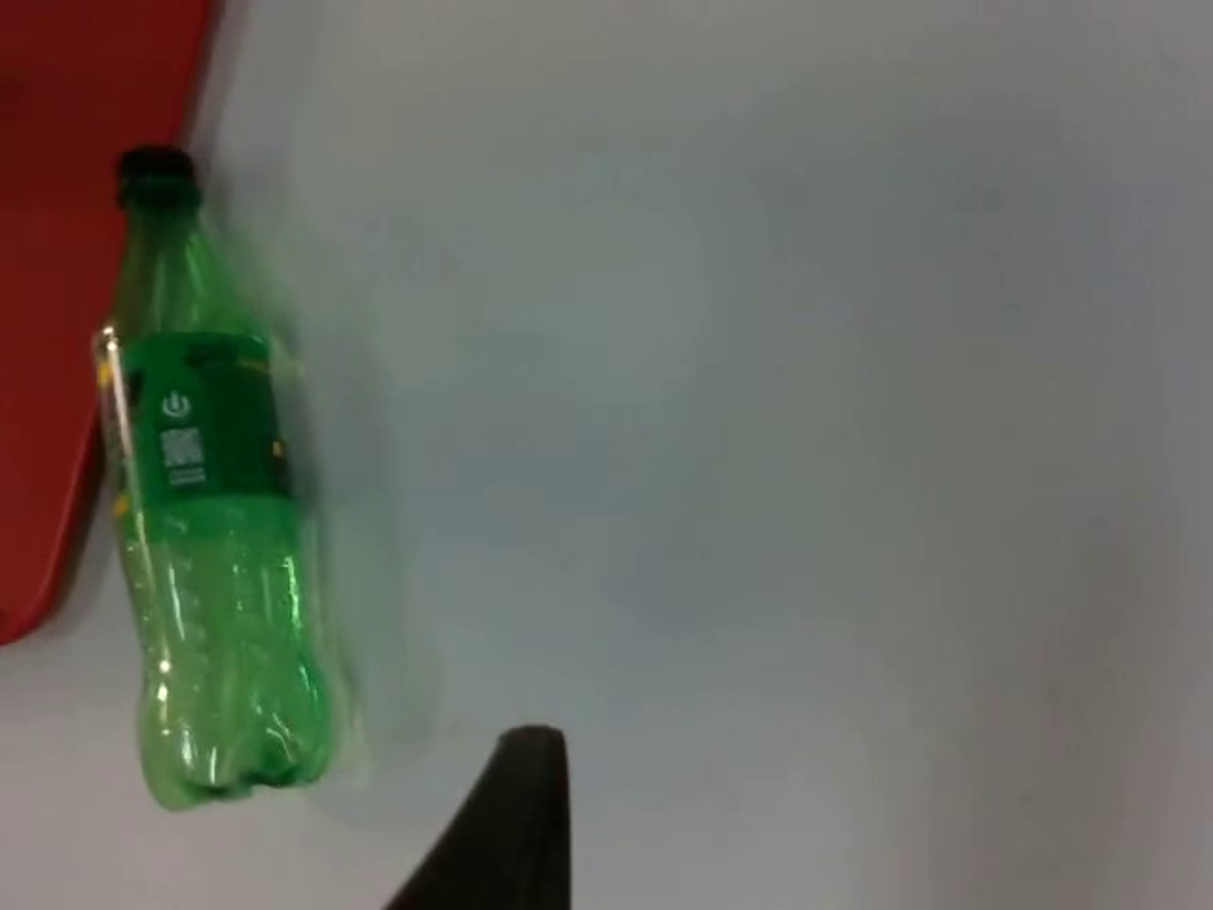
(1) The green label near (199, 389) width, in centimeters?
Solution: ~5.0 cm
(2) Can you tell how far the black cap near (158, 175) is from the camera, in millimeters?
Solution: ~442 mm
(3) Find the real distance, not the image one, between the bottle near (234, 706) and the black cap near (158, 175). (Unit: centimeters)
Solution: ~20.4 cm
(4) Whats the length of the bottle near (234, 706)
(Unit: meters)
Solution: ~0.244 m
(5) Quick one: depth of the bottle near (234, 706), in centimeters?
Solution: ~38.6 cm
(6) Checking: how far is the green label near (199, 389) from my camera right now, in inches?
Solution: ~15.8 in
